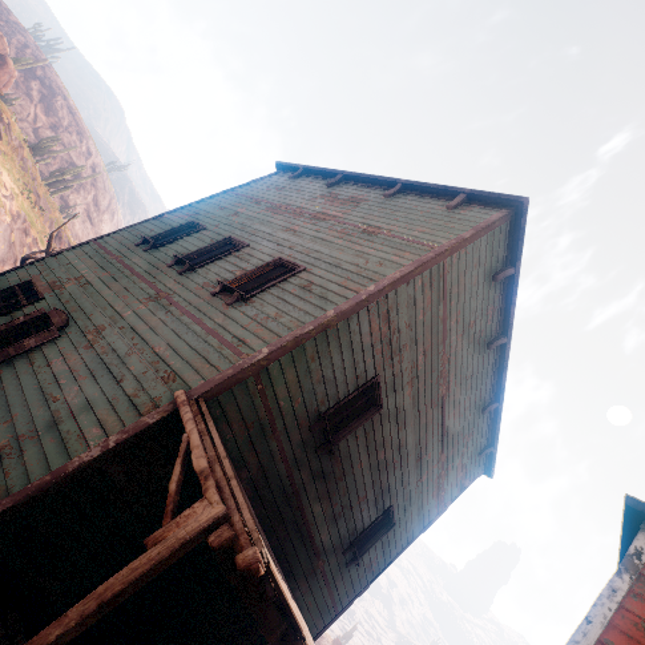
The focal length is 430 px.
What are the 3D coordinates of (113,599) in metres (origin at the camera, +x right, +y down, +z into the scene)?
(-1.62, 2.15, 3.15)

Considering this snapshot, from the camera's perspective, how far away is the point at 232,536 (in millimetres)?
3453

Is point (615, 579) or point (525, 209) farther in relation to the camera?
point (525, 209)

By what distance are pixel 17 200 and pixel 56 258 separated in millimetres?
22824

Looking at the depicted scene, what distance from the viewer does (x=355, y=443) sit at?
781 cm

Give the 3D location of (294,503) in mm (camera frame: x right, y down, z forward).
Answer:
(-483, 3192, 7241)

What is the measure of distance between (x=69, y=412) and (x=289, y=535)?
431cm

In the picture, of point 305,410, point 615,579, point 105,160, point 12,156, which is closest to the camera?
point 615,579

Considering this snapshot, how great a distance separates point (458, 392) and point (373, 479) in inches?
113

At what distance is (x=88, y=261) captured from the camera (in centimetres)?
1004

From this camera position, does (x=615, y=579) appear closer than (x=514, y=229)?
Yes

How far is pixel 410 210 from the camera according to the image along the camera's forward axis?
30.6ft

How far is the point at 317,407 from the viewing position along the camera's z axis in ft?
22.2

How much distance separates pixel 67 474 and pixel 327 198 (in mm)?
8464

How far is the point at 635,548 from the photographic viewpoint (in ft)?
13.7

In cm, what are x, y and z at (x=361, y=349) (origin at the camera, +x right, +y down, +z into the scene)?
(64, 45, 697)

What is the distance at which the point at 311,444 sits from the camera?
6999 mm

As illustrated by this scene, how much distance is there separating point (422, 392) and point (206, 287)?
15.5 feet

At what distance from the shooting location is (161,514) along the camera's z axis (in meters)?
5.49

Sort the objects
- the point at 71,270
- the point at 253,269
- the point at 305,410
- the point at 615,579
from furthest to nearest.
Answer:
the point at 71,270 → the point at 253,269 → the point at 305,410 → the point at 615,579

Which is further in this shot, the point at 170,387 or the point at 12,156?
the point at 12,156

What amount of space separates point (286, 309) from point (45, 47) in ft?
292

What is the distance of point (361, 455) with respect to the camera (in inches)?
316
